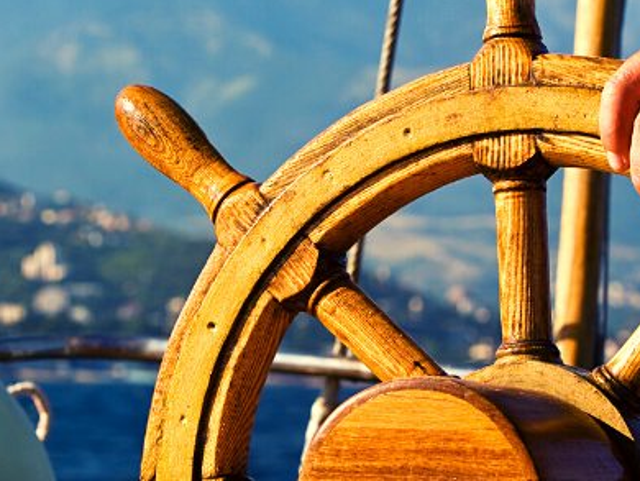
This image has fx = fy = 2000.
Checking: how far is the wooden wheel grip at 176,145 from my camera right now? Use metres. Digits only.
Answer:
1.5
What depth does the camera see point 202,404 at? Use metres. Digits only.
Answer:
1.5
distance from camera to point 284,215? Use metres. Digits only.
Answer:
1.4
